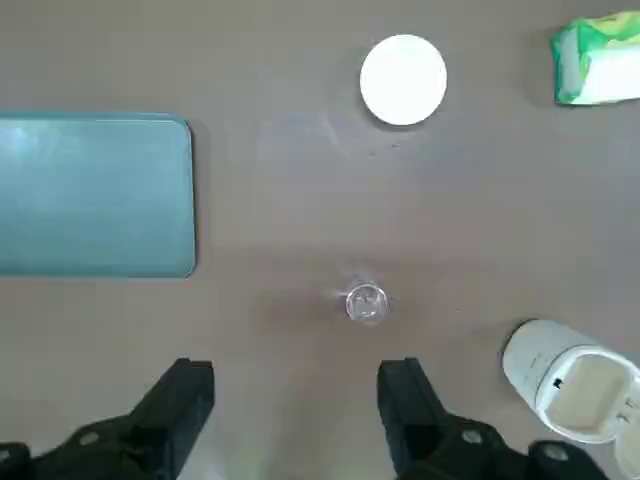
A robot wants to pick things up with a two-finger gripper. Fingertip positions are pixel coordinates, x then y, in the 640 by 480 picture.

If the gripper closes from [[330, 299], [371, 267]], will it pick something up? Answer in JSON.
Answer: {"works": false, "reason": "slips"}

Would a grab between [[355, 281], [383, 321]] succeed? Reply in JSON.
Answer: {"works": true}

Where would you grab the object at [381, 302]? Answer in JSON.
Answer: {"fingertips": [[342, 312], [391, 294]]}

